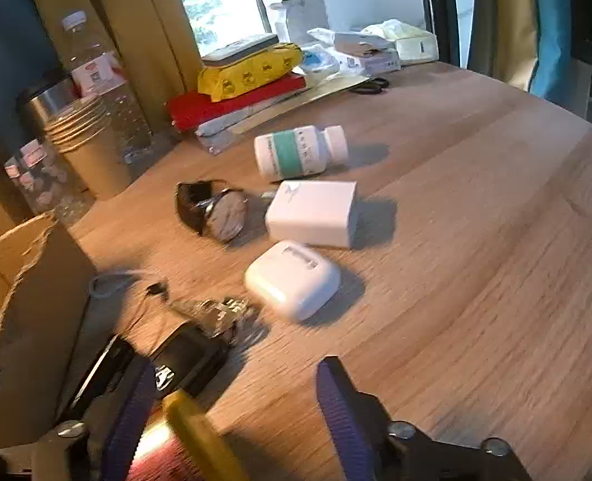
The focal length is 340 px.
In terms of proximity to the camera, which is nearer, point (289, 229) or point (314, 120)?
point (289, 229)

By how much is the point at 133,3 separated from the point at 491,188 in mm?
468

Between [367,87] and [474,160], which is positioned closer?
[474,160]

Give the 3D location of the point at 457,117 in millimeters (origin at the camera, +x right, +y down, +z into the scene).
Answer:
(189, -142, 346)

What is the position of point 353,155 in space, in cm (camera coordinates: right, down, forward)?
(5.7, -8.1, 31.9)

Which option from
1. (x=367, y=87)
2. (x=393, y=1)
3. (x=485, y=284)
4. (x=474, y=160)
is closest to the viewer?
(x=485, y=284)

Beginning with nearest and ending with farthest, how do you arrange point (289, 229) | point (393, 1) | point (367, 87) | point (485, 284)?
point (485, 284) < point (289, 229) < point (367, 87) < point (393, 1)

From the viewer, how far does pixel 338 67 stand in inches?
18.37

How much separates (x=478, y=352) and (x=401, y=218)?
0.115 m

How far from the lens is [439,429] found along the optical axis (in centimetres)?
13.7

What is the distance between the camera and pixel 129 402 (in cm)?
7.9

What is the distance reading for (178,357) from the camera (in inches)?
6.75

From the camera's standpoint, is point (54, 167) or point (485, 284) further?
point (54, 167)

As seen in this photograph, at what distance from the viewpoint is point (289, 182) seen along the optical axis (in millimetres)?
255

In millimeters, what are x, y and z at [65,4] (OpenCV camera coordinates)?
(-268, -315, 283)

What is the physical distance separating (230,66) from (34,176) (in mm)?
265

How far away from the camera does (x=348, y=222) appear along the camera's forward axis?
0.711 ft

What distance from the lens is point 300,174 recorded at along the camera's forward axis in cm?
29.2

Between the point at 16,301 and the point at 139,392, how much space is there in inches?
4.99

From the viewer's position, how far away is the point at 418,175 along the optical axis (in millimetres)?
279

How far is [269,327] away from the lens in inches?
7.79

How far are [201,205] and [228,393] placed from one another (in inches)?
5.07

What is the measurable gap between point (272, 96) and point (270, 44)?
0.073 metres
